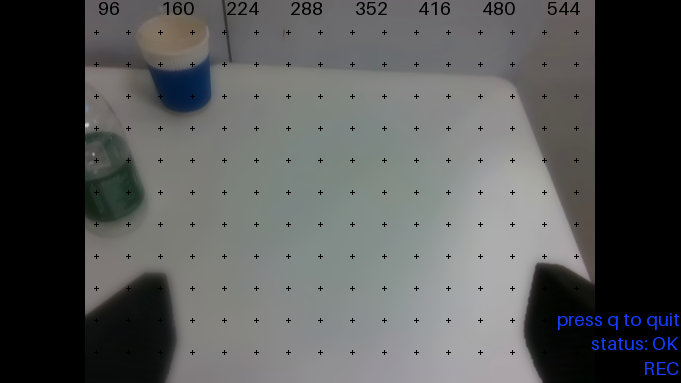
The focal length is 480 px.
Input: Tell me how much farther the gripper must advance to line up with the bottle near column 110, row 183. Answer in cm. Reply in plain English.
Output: It's 26.6 cm.
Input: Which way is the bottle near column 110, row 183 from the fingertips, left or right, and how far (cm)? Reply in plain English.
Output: 18.7 cm left, roughly.
